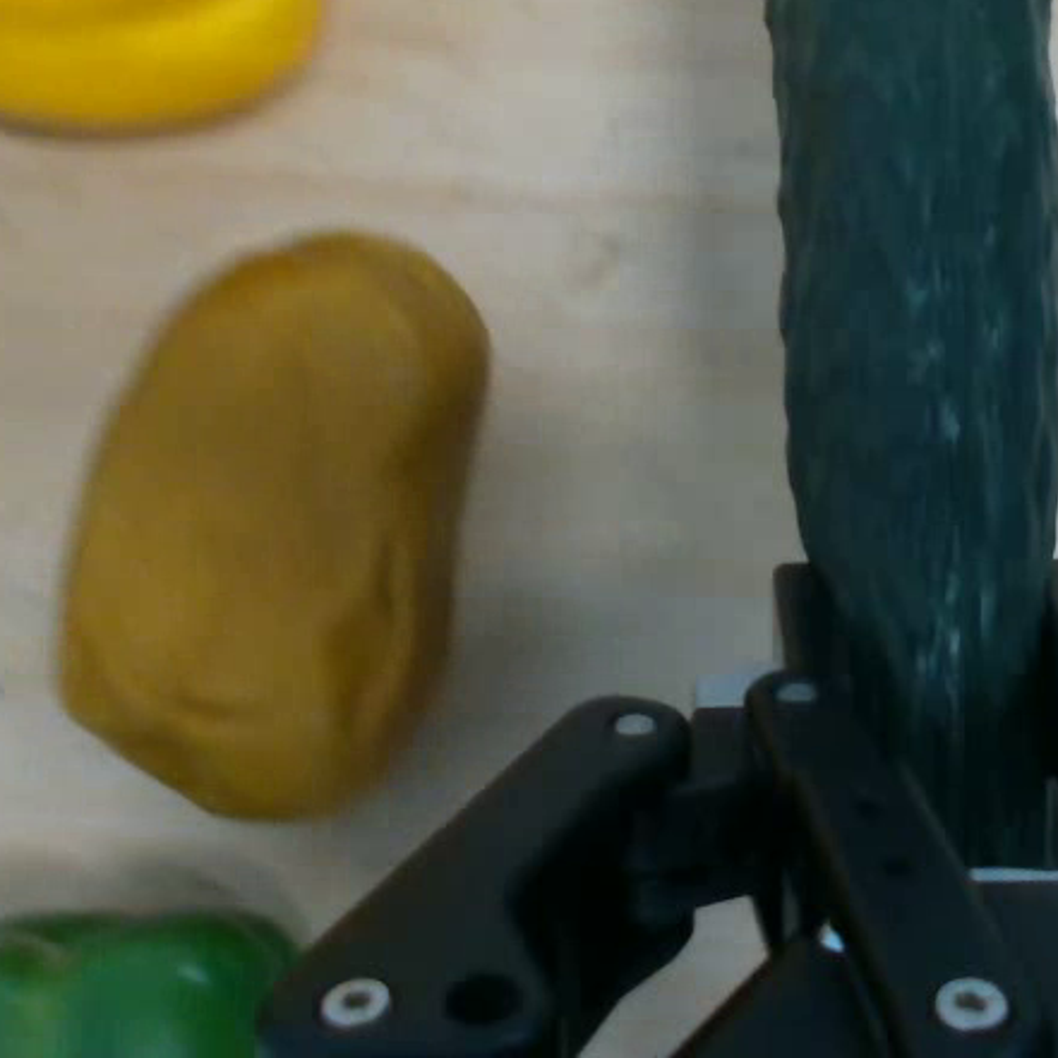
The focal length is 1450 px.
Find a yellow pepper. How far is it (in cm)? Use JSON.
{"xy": [135, 3], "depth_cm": 23.6}
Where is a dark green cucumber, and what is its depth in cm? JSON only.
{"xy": [917, 387], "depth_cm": 17.2}
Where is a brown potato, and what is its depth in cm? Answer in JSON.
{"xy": [265, 517], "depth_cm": 21.8}
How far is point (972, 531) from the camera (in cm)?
17.1
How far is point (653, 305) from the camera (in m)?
0.27
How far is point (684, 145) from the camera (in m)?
0.28
